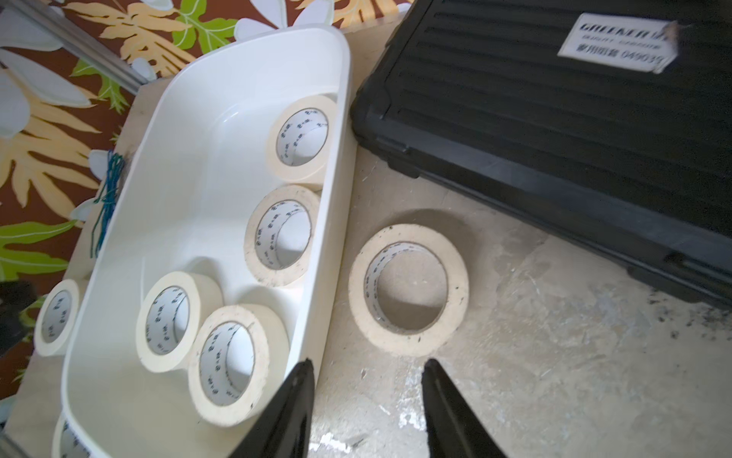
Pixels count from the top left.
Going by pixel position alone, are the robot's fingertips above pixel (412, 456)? Yep
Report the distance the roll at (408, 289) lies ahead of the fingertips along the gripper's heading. About 158 millimetres
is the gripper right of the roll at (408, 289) Nope
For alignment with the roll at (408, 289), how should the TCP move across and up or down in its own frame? 46 millimetres right; 90 millimetres down
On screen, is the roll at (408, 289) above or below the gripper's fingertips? Above
